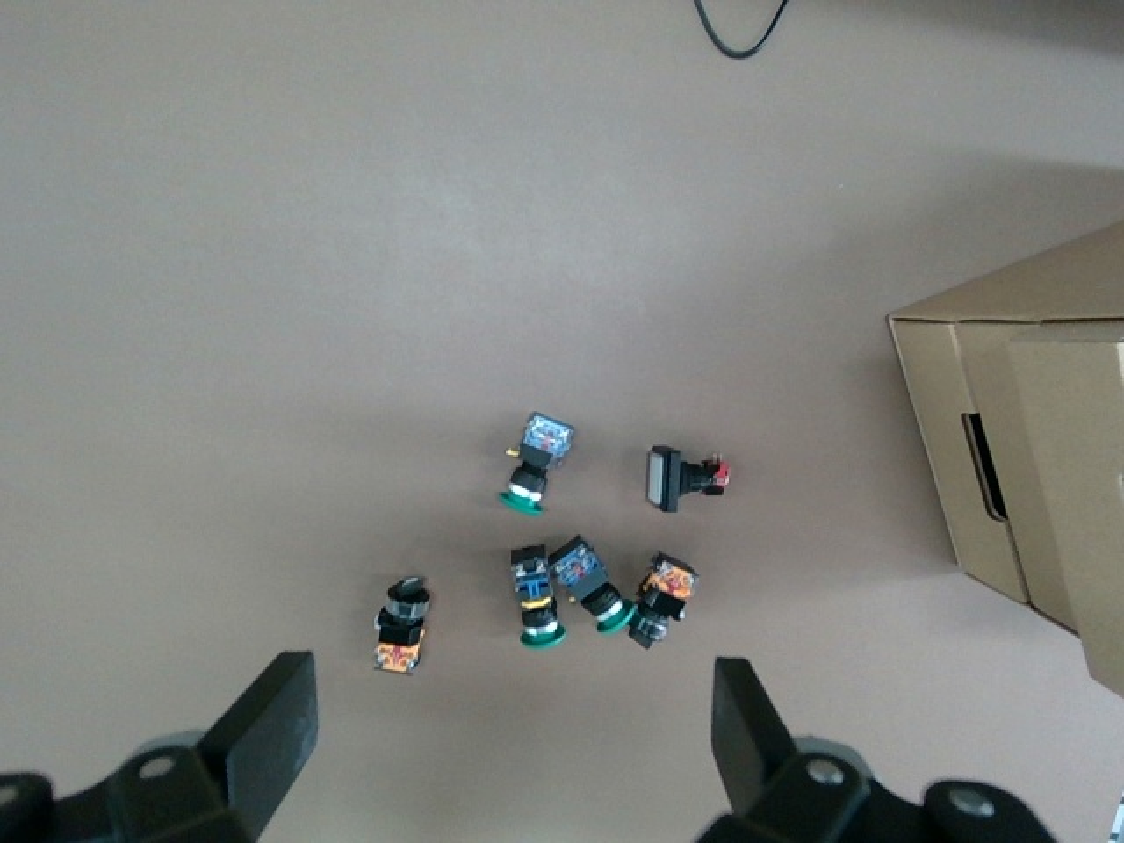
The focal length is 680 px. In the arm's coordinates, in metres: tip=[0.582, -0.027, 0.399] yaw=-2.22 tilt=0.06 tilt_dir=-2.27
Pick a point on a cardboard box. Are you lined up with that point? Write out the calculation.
Cardboard box: at (1008, 355)
Spot straight below the gripper: (518, 439)
Offset right in the image ~ 0.318 m
Offset up in the image ~ 0.068 m
Image right, in the arm's axes = (cos(yaw), sin(yaw)) = (cos(-2.22), sin(-2.22)) = (-0.605, -0.797)
Image up, in the arm's axes = (-sin(yaw), cos(yaw)) = (0.797, -0.605)
Move = offset right * image right + offset up * image up = 0.318 * (-0.605, -0.797) + 0.068 * (0.797, -0.605) = (-0.138, -0.295) m
Target = tip + move = (0.582, -0.027) + (-0.138, -0.295) = (0.444, -0.322) m
Length of the move = sqrt((-0.138)**2 + (-0.295)**2) = 0.326 m
Lined up (within 0.02 m)? 0.326 >= 0.02, so no
